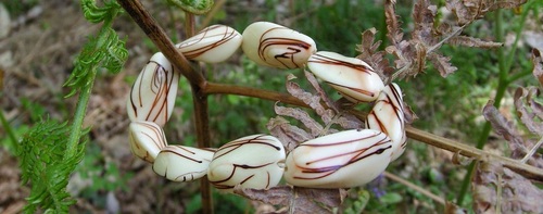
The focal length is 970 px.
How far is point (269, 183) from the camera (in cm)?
22.8
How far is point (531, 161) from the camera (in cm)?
23.8
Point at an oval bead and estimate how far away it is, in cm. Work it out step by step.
Position in the image: (339, 160)
Opposite edges: (285, 171), (391, 149)
Size in the image = √((391 - 285)² + (171 - 149)²) = 108 px
Actual size ≈ 2.5 cm
Depth = focal length × actual size / size in the image = 970 × 2.5 / 108 = 22.5 cm
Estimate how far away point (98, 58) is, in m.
0.24
